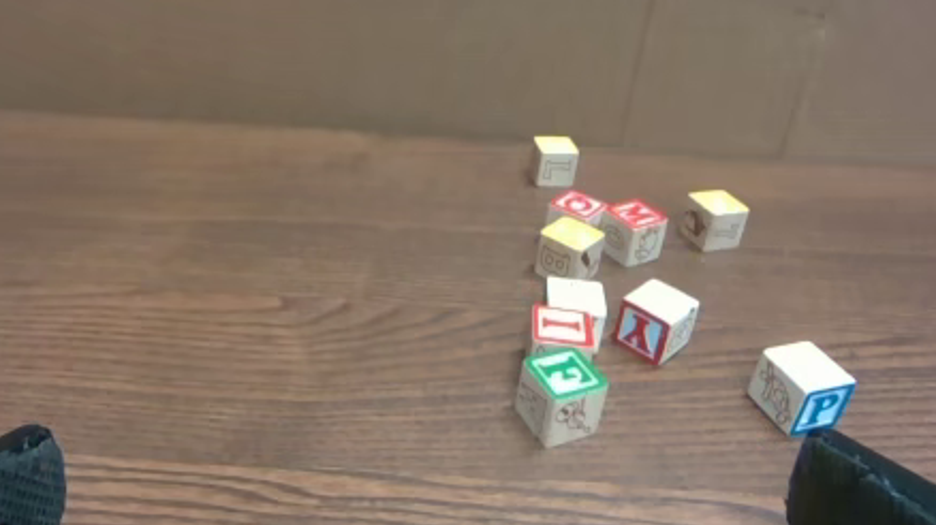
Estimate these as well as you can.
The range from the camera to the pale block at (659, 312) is thirty-six centimetres.
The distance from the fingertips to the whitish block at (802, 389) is twenty-nine centimetres.
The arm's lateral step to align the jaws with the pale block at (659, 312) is thirteen centimetres right.
